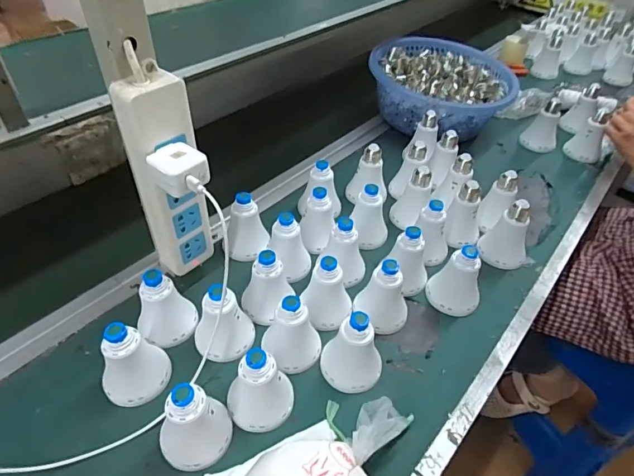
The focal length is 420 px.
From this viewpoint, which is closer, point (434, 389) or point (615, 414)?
point (434, 389)

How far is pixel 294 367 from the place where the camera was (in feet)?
1.469

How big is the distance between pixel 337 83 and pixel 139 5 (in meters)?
0.715

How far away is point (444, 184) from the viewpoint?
657 millimetres

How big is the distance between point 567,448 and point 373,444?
83.0 cm

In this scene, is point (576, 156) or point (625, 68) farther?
point (625, 68)

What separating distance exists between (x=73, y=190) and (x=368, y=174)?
46.0 cm

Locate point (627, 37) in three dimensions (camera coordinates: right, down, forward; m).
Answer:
(0.848, -0.547, 1.156)

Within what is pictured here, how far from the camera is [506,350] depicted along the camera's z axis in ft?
1.580

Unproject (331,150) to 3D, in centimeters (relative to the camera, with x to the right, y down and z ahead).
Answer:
(2.7, -16.1, 77.5)

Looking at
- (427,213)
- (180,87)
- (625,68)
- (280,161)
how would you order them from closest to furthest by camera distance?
(180,87) → (427,213) → (280,161) → (625,68)

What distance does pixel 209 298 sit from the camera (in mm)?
429

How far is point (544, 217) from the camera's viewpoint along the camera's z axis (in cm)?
67.7

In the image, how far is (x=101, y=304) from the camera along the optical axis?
0.503 meters

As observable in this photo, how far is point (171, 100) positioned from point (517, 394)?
95.0 cm

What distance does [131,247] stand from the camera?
63.3cm

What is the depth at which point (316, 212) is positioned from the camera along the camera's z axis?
564 mm

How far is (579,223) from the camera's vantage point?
0.666 metres

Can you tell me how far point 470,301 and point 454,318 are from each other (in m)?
0.029

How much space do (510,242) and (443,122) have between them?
293 millimetres

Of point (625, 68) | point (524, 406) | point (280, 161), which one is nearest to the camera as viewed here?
point (280, 161)

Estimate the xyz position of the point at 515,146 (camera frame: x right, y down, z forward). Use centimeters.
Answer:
(39.1, -18.1, 83.3)

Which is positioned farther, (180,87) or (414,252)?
(414,252)
